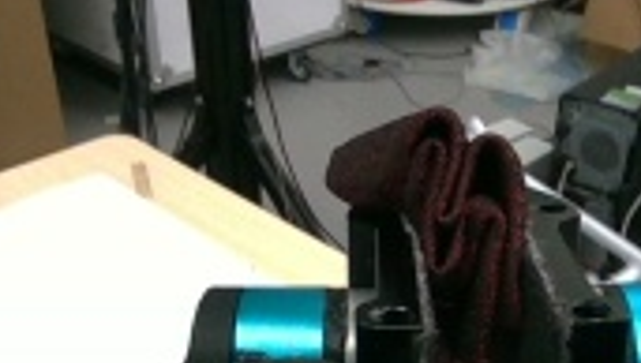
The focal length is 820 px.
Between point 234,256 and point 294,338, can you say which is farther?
point 234,256

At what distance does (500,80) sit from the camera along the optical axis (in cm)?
257.2

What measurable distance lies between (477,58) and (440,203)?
8.790ft

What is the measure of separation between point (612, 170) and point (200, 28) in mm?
809

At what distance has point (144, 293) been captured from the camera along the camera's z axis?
0.523 meters

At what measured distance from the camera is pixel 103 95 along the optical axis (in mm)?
2415

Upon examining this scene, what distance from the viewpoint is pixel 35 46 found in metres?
2.011

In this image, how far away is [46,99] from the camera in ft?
6.798

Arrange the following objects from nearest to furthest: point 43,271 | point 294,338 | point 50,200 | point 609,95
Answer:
point 294,338 → point 43,271 → point 50,200 → point 609,95

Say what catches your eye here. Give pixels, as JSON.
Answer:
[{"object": "band", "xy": [459, 218]}]

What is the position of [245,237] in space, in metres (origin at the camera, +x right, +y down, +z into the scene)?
(-0.054, 0.042, 0.603)

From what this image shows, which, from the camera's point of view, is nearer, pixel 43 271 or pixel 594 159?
pixel 43 271

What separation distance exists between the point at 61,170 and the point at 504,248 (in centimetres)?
65.7

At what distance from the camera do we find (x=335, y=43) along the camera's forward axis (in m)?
2.898

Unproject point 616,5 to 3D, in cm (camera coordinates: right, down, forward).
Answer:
(92.6, -54.8, 252.0)

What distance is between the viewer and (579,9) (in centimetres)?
315.7

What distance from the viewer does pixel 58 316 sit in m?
0.505

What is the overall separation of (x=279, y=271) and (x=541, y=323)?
1.573ft
